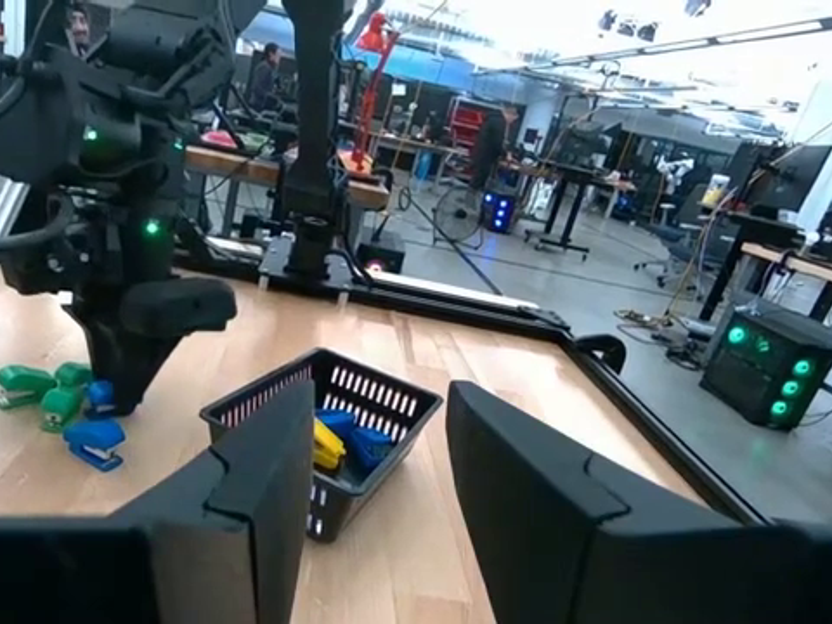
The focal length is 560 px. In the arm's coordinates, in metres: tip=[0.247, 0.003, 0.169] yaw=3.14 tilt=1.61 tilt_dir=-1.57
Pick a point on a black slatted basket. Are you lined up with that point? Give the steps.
Black slatted basket: at (392, 406)
Going straight down, the gripper lands: below the picture
Offset right in the picture ≈ 0.065 m
Offset up in the picture ≈ 0.294 m
Picture right, in the arm's axes = (cos(yaw), sin(yaw)) = (cos(3.14), sin(3.14)) = (-1.000, 0.002)
Picture up, in the arm's axes = (-sin(yaw), cos(yaw)) = (-0.002, -1.000)
Move = offset right × picture right + offset up × picture up = 0.065 × (-1.000, 0.002) + 0.294 × (-0.002, -1.000) = (-0.066, -0.294) m
New position = tip + move = (0.247, 0.003) + (-0.066, -0.294) = (0.181, -0.291) m
Length of the move = √((-0.066)² + (-0.294)²) = 0.301 m
Lined up (within 0.02 m)? 0.301 ≥ 0.02, so no
